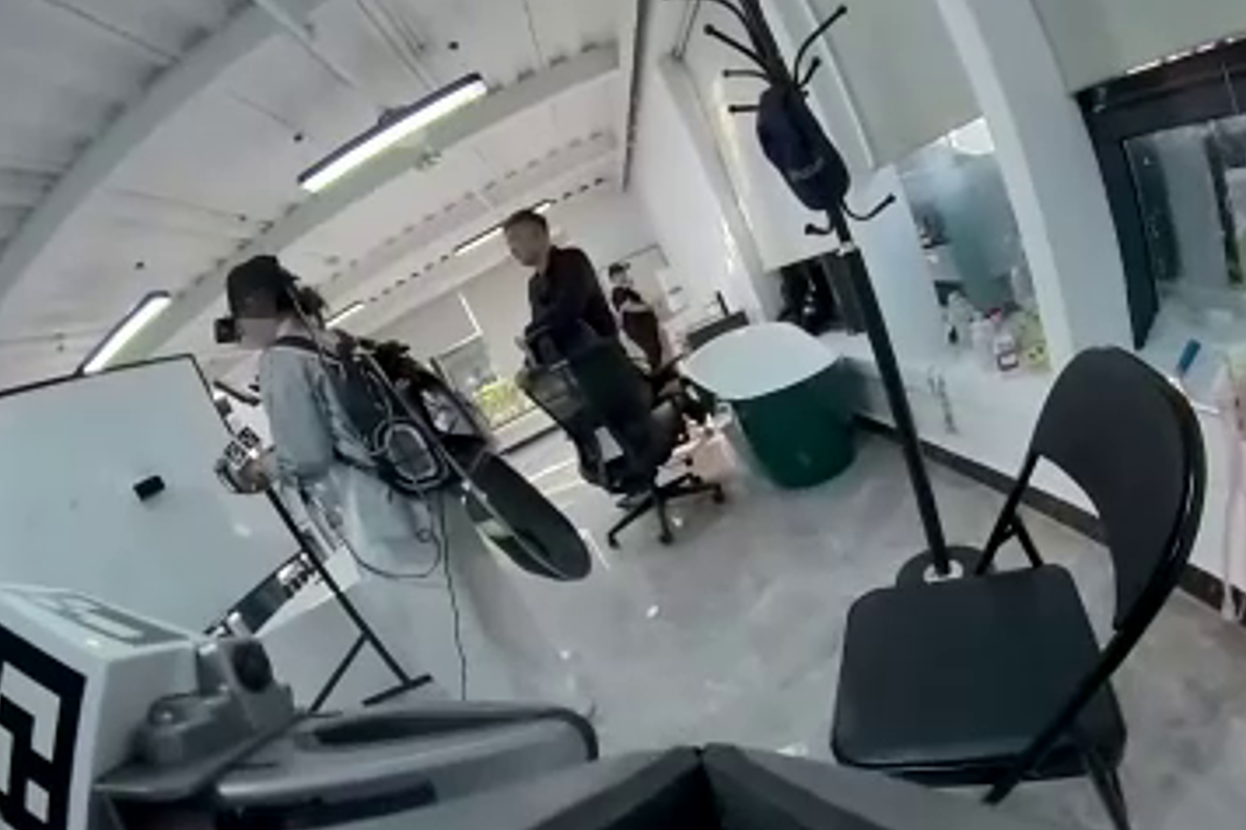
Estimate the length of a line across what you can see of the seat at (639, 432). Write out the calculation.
Real size ≈ 63.3 cm
Edge pixels: (582, 465), (686, 407)
Apparent size = √((686 - 582)² + (465 - 407)²) = 119 px
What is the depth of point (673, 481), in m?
2.98
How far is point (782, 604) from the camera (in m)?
1.77
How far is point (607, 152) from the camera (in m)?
4.60
